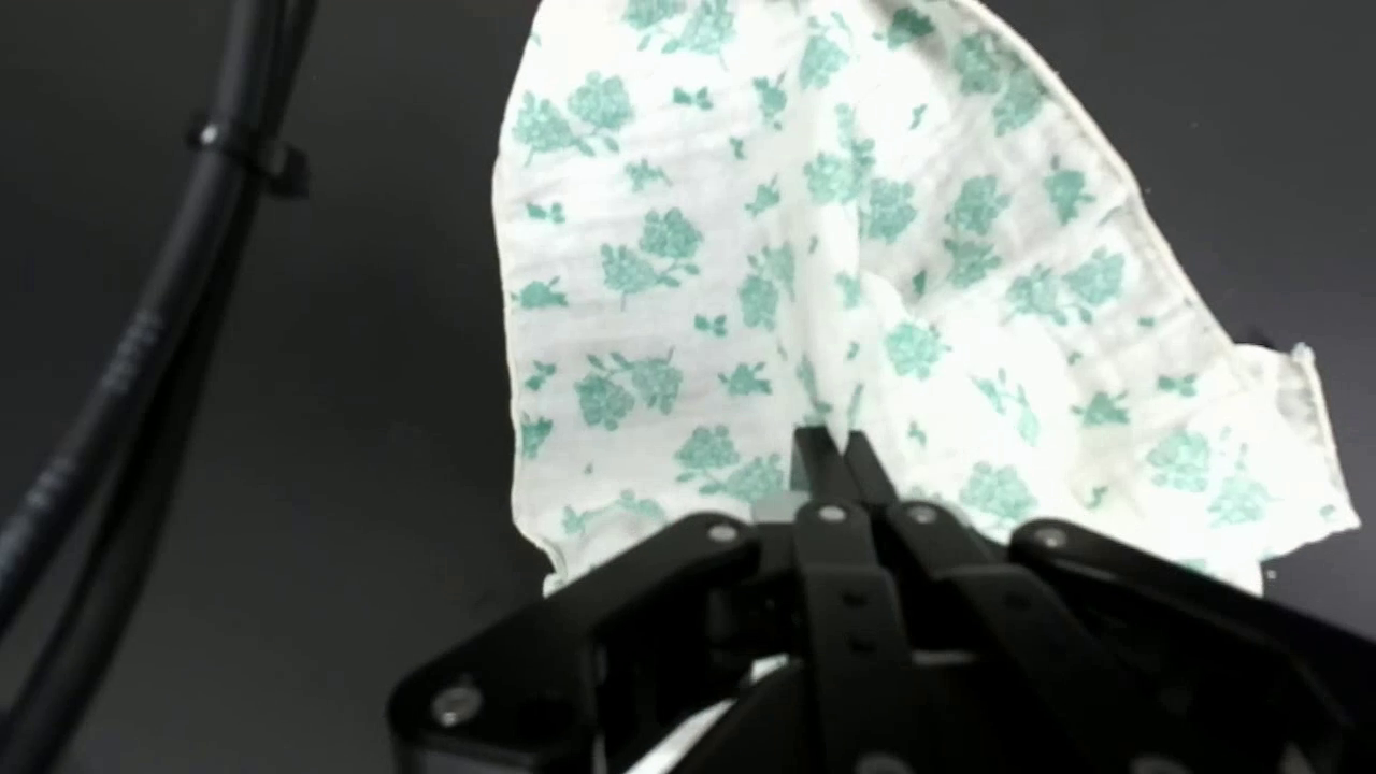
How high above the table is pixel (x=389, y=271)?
0 mm
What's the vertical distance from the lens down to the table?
191 mm
